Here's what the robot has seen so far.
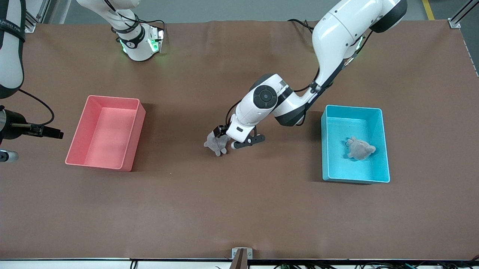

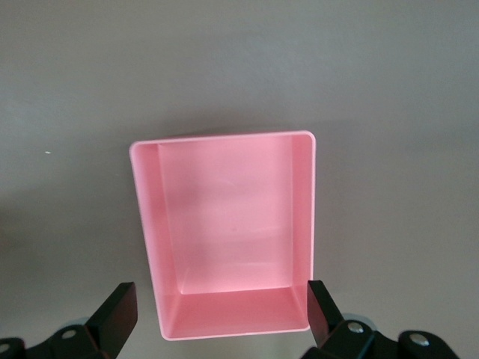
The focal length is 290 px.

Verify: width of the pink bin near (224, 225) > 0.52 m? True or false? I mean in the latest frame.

False

